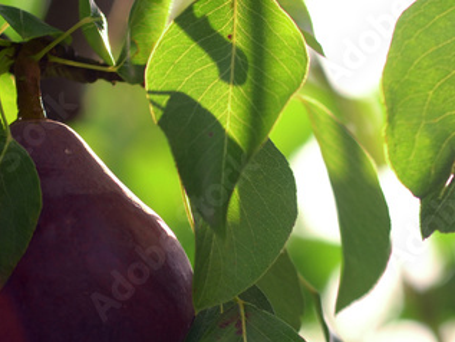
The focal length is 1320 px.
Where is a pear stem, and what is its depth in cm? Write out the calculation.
Pixel: (29, 81)
Endpoints: (27, 42), (30, 118)
Size in pixels = sqrt((30 - 27)**2 + (118 - 42)**2) = 76 px
Real size ~ 2.3 cm
Depth = focal length * real size / size in pixels = 1320 * 2.3 / 76 = 39.9 cm
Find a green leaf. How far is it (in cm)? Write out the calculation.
Pixel: (353, 204)
Endpoints: (316, 101), (371, 288)
Size in pixels = sqrt((371 - 316)**2 + (288 - 101)**2) = 195 px
Real size ~ 6.7 cm
Depth = focal length * real size / size in pixels = 1320 * 6.7 / 195 = 45.4 cm
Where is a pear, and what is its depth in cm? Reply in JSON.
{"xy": [83, 289], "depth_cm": 36.3}
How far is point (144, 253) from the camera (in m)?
0.373
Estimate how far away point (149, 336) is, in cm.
37.4
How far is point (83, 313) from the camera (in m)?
0.364
